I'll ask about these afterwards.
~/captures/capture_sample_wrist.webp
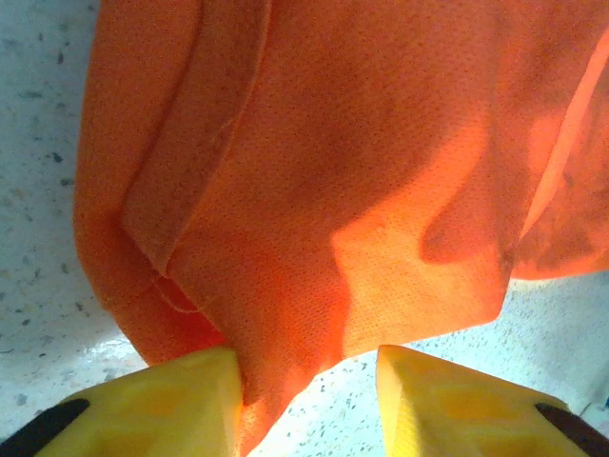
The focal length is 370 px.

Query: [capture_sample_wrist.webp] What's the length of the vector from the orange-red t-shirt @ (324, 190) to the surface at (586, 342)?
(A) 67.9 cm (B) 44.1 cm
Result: (B) 44.1 cm
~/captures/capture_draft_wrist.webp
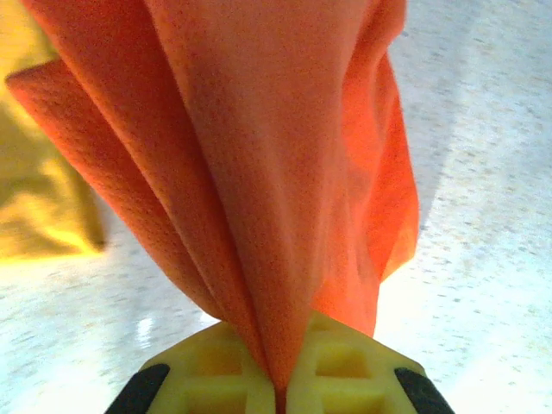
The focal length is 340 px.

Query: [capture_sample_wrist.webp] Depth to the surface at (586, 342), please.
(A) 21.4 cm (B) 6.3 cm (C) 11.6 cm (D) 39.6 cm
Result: (D) 39.6 cm
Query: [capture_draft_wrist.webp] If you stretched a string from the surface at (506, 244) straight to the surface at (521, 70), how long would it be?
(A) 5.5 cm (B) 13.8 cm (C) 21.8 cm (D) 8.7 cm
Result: (B) 13.8 cm
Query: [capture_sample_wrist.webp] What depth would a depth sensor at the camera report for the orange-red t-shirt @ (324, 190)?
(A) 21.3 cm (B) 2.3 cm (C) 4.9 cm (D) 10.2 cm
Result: (D) 10.2 cm
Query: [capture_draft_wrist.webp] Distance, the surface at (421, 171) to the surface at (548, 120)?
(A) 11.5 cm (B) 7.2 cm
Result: (A) 11.5 cm
